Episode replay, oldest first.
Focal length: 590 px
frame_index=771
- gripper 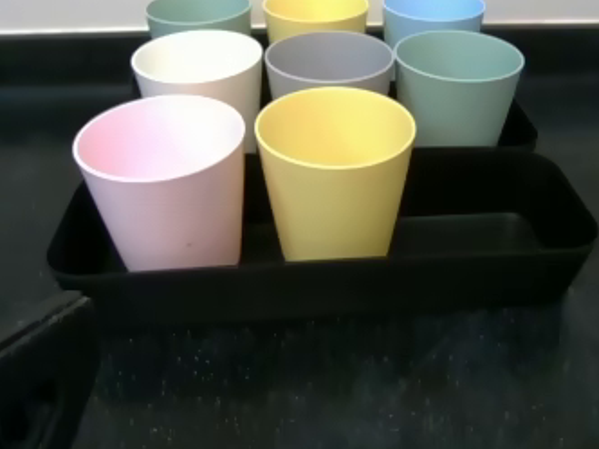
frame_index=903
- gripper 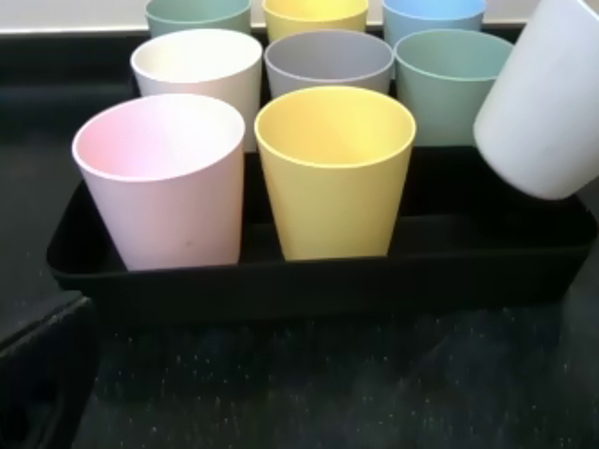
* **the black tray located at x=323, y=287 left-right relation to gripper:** left
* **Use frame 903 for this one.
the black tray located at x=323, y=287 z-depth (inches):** 11
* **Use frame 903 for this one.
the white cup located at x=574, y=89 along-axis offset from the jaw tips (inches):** 6
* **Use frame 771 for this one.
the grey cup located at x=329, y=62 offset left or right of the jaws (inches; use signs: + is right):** -1
